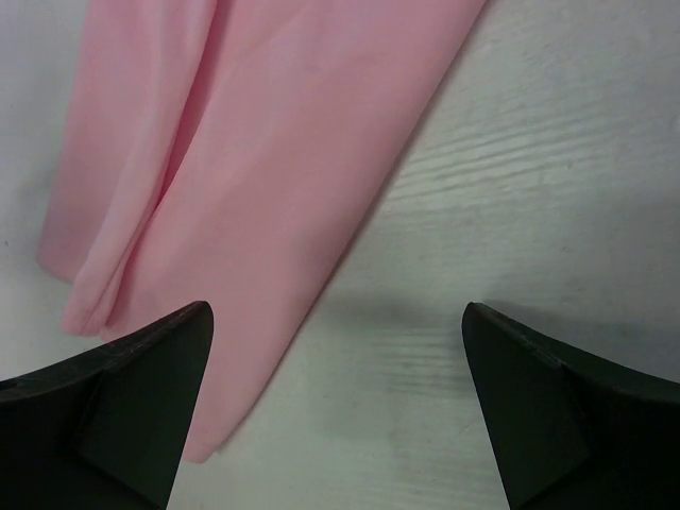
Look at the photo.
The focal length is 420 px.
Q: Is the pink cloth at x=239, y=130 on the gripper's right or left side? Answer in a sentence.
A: To grasp the pink cloth at x=239, y=130, the jaws have to slide left.
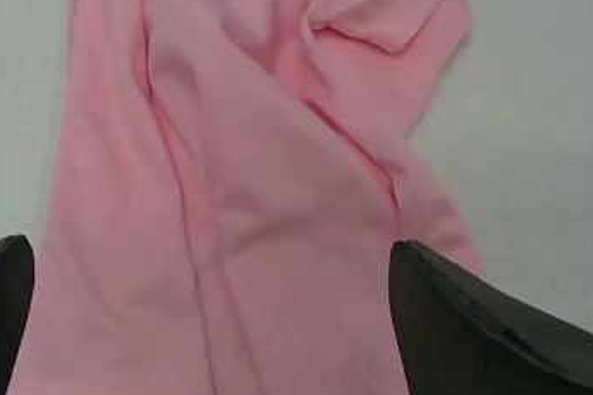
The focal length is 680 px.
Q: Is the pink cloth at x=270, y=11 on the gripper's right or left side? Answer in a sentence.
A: To grasp the pink cloth at x=270, y=11, the jaws have to slide right.
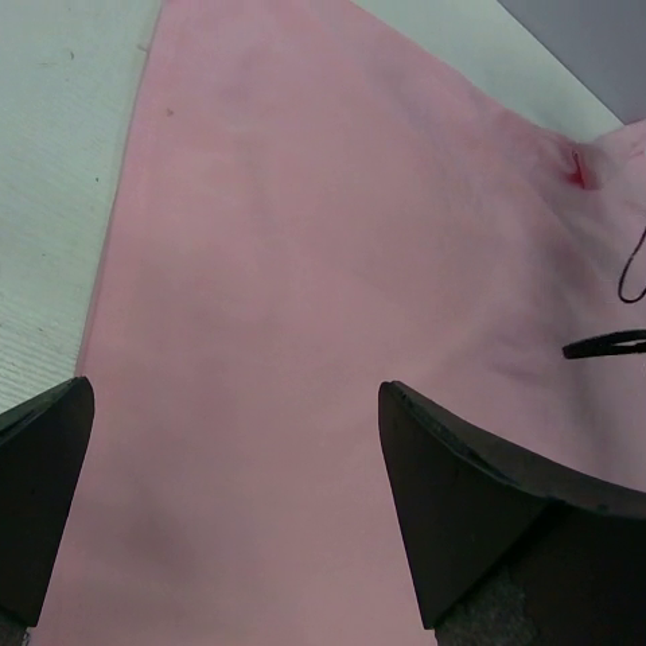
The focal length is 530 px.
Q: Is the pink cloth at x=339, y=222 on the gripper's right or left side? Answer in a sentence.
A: To grasp the pink cloth at x=339, y=222, the jaws have to slide right.
